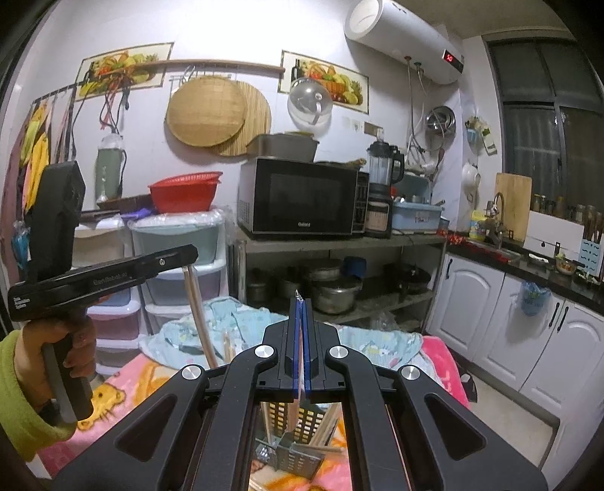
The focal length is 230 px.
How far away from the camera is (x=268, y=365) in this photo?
7.6cm

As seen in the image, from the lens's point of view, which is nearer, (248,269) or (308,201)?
(308,201)

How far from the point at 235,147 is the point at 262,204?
42.8 centimetres

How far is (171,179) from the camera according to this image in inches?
33.40

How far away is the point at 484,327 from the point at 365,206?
3.252ft

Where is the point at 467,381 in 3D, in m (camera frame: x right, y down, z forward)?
(0.983, 0.780, 0.926)

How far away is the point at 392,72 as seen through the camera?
1190mm

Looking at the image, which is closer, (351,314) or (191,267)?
(191,267)

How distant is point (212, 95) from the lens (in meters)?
0.851

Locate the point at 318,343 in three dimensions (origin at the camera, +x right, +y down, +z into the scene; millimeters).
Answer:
(8, 39, 90)

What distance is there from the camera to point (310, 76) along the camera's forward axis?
40.56 inches

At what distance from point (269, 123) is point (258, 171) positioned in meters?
0.453

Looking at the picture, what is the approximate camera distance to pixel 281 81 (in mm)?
984

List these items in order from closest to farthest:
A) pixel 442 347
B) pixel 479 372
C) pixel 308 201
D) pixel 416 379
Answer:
1. pixel 416 379
2. pixel 442 347
3. pixel 308 201
4. pixel 479 372

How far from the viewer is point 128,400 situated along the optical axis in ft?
0.996

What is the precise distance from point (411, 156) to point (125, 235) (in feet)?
5.587

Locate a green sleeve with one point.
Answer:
(20,398)

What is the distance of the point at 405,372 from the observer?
0.065 m

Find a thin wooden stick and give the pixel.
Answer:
(299, 377)

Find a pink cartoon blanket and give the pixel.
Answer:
[113,392]
